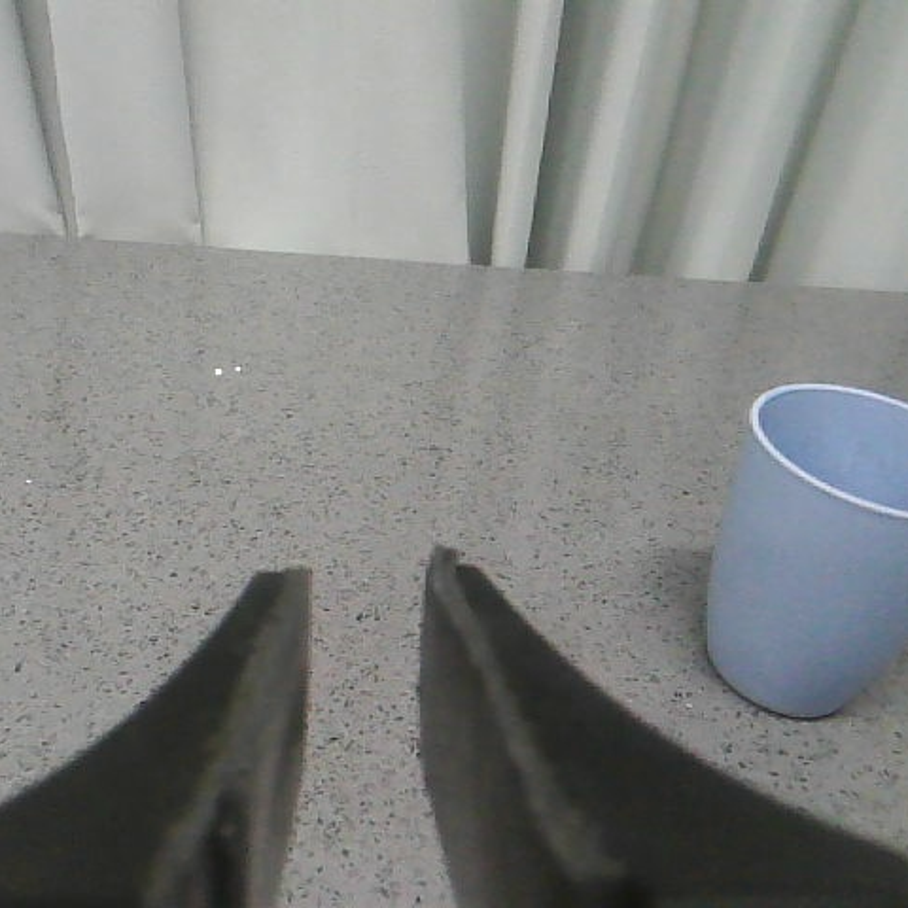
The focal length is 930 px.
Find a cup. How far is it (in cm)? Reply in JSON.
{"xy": [840, 547], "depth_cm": 28.9}
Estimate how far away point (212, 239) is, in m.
0.679
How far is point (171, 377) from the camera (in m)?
0.514
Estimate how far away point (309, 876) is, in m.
0.277
